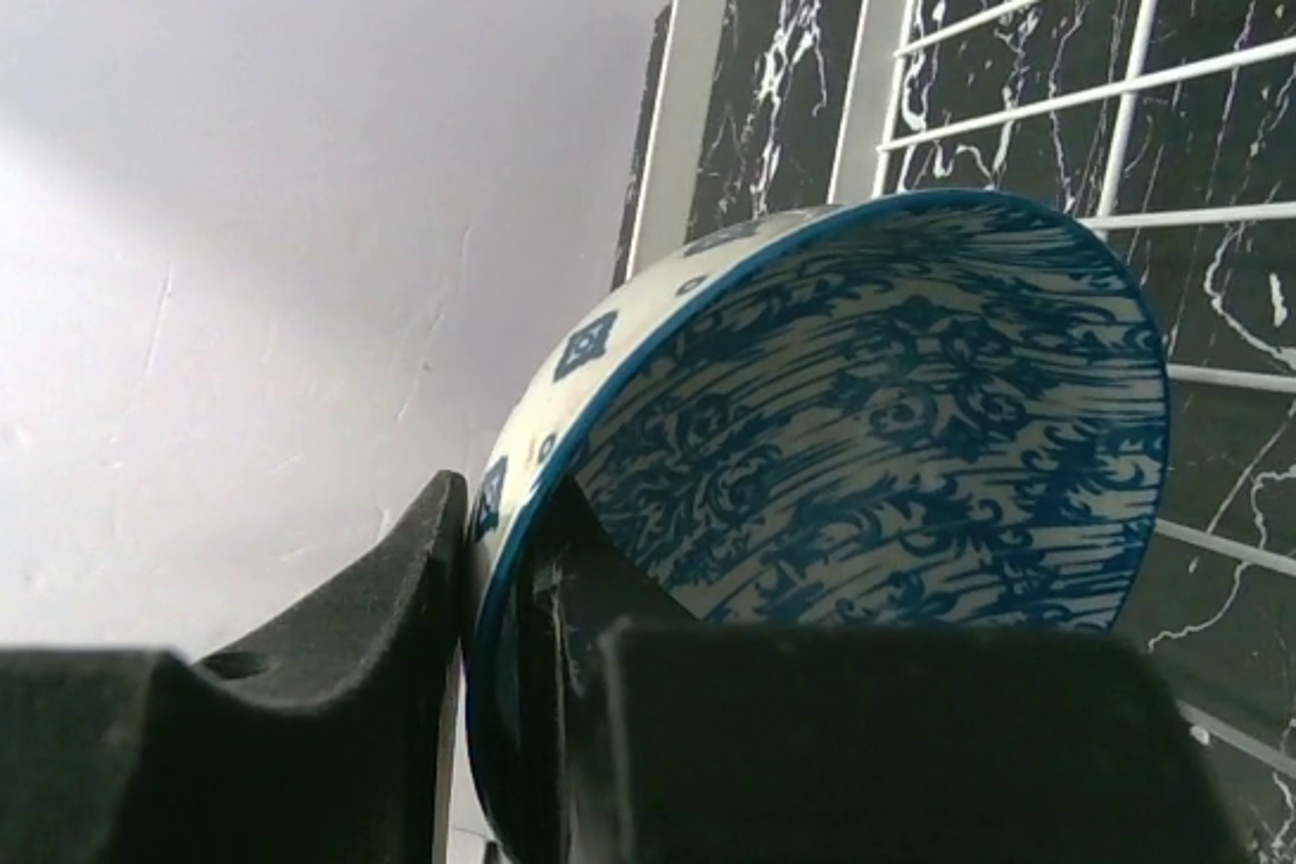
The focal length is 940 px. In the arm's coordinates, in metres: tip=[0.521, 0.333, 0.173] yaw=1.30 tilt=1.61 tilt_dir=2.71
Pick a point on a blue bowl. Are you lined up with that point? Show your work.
Blue bowl: pixel (879, 411)
Where the gripper would land if it went straight down: (1073, 580)
Gap right in the image ≈ 0.012 m, ignoring height (the point only appears left of the landing spot because of the viewpoint)
Gap up in the image ≈ 0.023 m
Image right, in the arm's axes = (cos(yaw), sin(yaw)) = (cos(1.30), sin(1.30)) = (0.267, 0.964)
Image up, in the arm's axes = (-sin(yaw), cos(yaw)) = (-0.964, 0.267)
Move = gap right * image right + gap up * image up = 0.012 * (0.267, 0.964) + 0.023 * (-0.964, 0.267) = (-0.019, 0.018) m
Target = tip + move = (0.521, 0.333) + (-0.019, 0.018) = (0.502, 0.351) m
Length of the move = sqrt((-0.019)^2 + 0.018^2) = 0.026 m
Lined up (within 0.02 m)? 0.026 >= 0.02, so no
